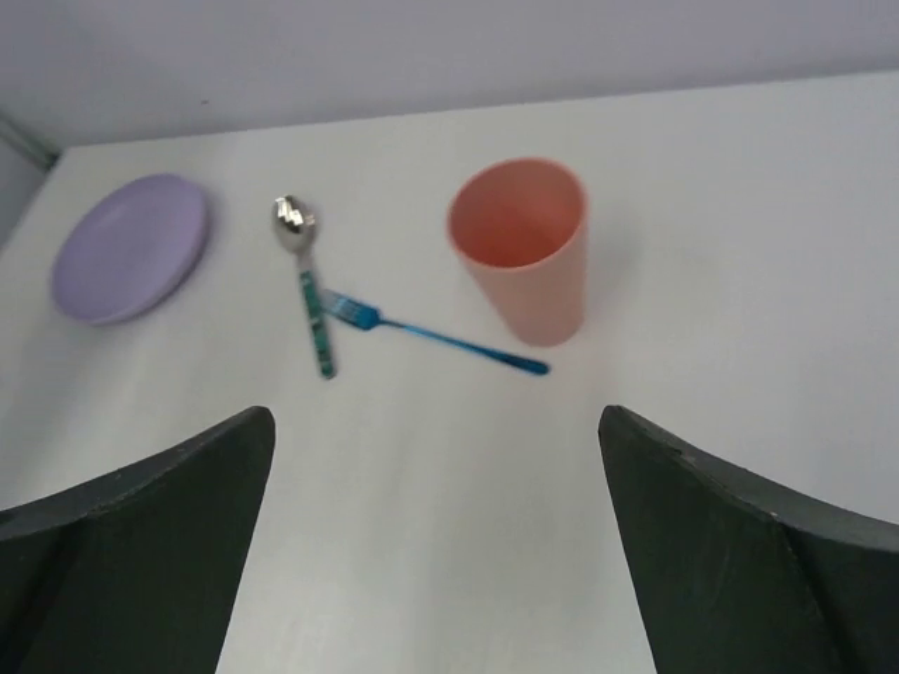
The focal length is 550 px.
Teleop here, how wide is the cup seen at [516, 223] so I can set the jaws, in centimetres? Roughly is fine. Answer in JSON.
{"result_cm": 8}
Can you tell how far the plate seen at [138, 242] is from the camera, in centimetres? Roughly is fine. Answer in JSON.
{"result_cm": 62}
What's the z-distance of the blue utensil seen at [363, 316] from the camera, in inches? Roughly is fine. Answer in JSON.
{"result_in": 19}
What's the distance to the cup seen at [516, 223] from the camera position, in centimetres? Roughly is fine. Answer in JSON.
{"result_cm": 37}
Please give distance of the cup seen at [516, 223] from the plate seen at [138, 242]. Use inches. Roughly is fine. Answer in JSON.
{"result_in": 19}
